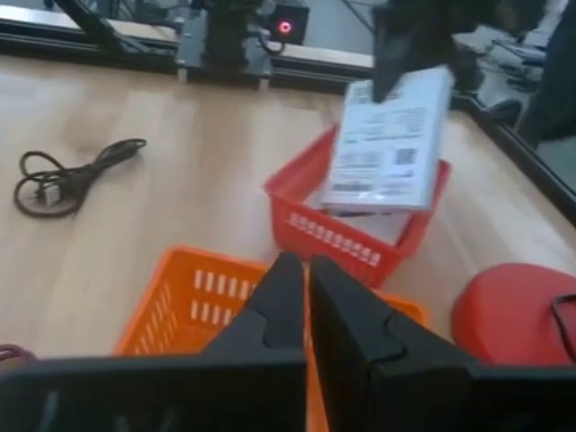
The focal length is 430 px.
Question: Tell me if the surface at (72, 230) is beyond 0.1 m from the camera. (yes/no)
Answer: Yes.

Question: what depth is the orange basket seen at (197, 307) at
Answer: 0.269 m.

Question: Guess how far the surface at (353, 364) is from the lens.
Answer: 0.071 m.

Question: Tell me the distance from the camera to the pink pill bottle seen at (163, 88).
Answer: Not found.

